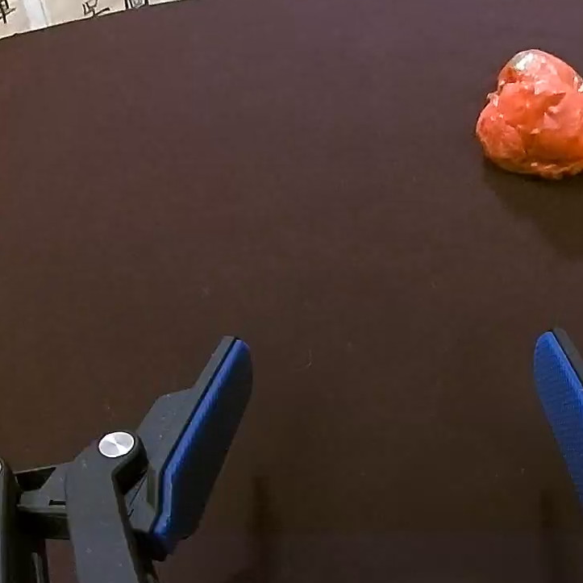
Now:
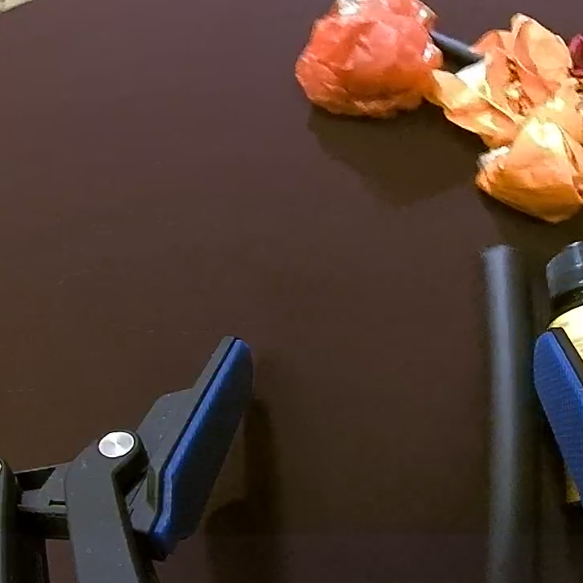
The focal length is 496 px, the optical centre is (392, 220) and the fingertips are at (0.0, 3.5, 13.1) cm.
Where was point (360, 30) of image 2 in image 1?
[551, 100]
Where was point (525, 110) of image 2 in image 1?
out of view
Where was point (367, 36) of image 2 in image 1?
[556, 106]
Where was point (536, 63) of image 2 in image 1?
out of view
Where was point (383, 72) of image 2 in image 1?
[567, 141]
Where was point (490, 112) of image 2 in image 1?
out of view
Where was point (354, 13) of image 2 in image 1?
[544, 83]
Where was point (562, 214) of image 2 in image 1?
out of view
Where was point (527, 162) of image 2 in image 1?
out of view
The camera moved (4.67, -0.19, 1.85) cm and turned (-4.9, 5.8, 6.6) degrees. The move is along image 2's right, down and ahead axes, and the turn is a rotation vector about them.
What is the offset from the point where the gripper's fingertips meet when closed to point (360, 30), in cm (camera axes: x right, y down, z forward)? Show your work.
In image 1: (551, 100)
Lens distortion: too large to triangulate
Depth ≈ 16.0 cm
Right of the camera ≈ -1.1 cm
Down from the camera ≈ -6.5 cm
From the fingertips = (right, down, depth) − fingertips = (-1.1, -6.5, 16.0) − (0.0, 3.5, 13.1) = (-1.1, -10.0, 2.9) cm
Between the fingers? no
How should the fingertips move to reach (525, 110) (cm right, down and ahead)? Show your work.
In image 1: out of view, so can't triangulate
Depth ≈ 16.2 cm
Right of the camera ≈ 4.5 cm
Down from the camera ≈ -3.7 cm
From the fingertips = (right, down, depth) − fingertips = (4.5, -3.7, 16.2) − (0.0, 3.5, 13.1) = (4.5, -7.2, 3.1) cm
Between the fingers? no
